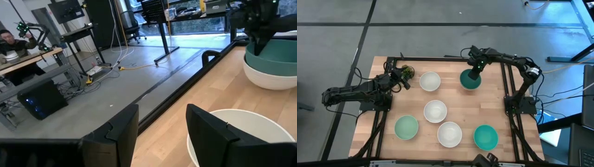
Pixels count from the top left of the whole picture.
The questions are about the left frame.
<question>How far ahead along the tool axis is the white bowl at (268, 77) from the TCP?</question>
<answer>252 mm</answer>
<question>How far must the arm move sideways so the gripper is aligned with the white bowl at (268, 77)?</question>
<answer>right: 279 mm</answer>
